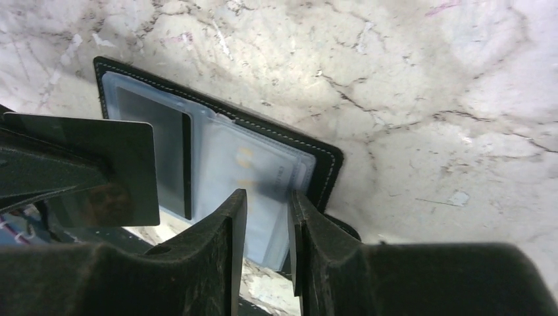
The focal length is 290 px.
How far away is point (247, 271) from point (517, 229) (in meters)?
0.17

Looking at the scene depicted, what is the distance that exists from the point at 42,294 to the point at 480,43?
126 mm

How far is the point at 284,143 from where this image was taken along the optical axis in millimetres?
142

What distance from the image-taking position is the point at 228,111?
0.15 m

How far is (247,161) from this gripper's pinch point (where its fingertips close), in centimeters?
2.1

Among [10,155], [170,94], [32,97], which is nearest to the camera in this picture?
[10,155]

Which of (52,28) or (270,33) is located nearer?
(270,33)

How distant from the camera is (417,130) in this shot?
11.7cm

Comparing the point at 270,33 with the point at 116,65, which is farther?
the point at 116,65

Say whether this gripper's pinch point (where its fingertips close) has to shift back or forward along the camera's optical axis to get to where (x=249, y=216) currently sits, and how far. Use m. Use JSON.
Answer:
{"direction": "forward", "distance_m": 0.023}

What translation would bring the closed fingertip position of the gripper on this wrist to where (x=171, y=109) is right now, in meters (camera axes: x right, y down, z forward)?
(-0.054, -0.046, 0.009)

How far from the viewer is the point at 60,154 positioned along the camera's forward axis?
0.399 feet

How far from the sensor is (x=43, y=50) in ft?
0.65

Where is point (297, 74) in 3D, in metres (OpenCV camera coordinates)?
(0.007, -0.038, 0.128)

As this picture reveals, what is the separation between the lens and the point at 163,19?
0.472 feet

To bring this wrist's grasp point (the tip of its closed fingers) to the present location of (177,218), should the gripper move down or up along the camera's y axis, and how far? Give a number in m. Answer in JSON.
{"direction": "down", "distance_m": 0.028}

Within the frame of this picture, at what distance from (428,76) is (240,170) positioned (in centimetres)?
10.1

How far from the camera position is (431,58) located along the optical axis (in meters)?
0.10

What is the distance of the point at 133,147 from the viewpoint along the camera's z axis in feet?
0.44

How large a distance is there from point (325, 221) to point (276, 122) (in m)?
0.06

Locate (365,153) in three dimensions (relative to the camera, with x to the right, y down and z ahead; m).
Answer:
(0.039, -0.003, 0.132)

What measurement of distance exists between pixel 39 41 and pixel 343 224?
236mm

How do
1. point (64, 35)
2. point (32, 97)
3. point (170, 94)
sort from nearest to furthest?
1. point (170, 94)
2. point (64, 35)
3. point (32, 97)

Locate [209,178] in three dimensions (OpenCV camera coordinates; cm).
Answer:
(-4.3, 1.1, 17.1)

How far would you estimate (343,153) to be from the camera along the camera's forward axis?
0.447 ft

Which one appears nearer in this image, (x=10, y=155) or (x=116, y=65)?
(x=10, y=155)

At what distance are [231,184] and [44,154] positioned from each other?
8.6 centimetres
